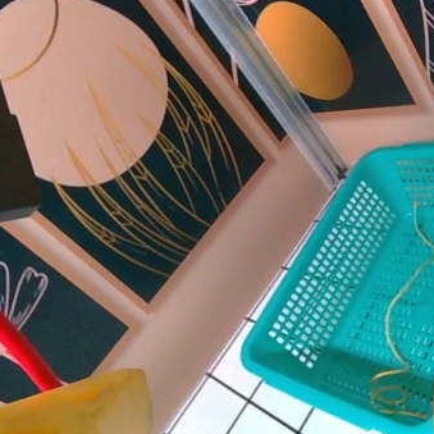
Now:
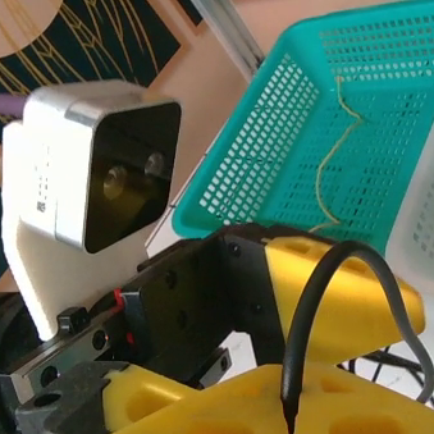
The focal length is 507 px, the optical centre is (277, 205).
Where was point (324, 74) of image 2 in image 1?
[401, 200]
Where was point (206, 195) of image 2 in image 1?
[276, 326]
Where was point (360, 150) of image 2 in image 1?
out of view
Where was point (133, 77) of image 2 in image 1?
[218, 192]
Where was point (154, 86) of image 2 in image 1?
[237, 199]
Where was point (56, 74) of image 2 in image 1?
[149, 195]
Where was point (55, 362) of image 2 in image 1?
out of view
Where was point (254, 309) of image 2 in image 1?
moved
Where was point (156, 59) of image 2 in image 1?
[241, 174]
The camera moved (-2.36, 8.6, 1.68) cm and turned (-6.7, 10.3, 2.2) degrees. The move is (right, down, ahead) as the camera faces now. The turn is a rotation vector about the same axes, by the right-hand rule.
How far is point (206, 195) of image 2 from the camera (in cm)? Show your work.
Same point in image 1: (276, 326)
Lens distortion: small
Corrected for the turn = (276, 326) rotated by (6.7, -10.3, -2.2) degrees = (188, 268)
Disparity in y = 268 - 195 = 73 px
Pixels from centre = 268 - 205 = 63 px
Depth = (focal length * move down - pixels from centre * move ahead) / disparity = (507 * 8.6 - 63 * 1.68) / 73 = (4360.2 - 105.84) / 73 = 4254.36 / 73 = 58.3 cm
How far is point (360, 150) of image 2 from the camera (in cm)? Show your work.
Same point in image 1: out of view, so can't triangulate
Estimated depth ~ 63.3 cm
